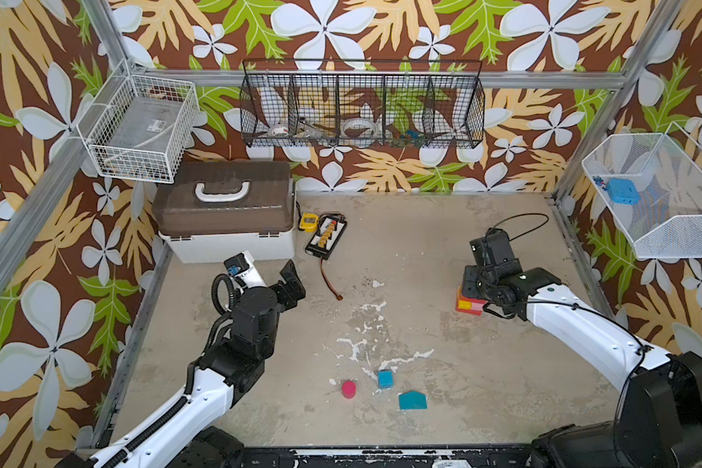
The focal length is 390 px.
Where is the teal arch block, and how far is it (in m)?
(409, 400), 0.851 m
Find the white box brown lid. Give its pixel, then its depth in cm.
(257, 206), 89.0 cm
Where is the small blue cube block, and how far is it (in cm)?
(386, 379), 86.9 cm
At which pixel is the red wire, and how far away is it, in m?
(339, 296), 1.001 m
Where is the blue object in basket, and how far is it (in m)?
(624, 191), 0.874 m
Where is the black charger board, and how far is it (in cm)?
(332, 225), 112.8 cm
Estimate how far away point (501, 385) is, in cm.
86.8
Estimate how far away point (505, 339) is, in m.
0.943
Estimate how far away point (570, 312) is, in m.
0.547
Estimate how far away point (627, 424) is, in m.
0.457
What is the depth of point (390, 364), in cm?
89.7
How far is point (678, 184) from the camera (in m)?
0.816
